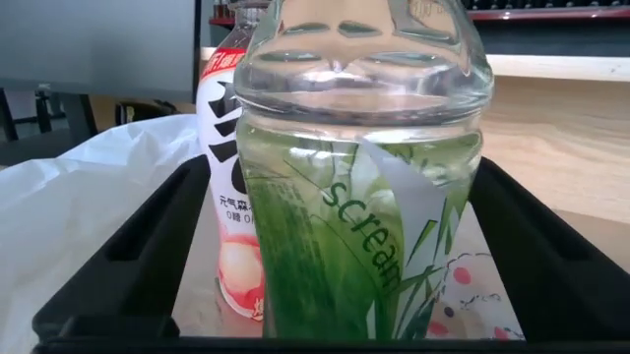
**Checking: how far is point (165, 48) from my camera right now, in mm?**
About 456 mm

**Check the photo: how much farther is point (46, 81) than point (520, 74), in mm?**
About 181 mm

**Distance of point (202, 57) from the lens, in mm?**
About 470 mm

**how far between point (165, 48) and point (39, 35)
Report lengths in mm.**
About 181 mm

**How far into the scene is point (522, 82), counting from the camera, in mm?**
About 382 mm

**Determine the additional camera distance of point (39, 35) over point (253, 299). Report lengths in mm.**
About 286 mm

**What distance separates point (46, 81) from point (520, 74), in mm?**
About 609 mm

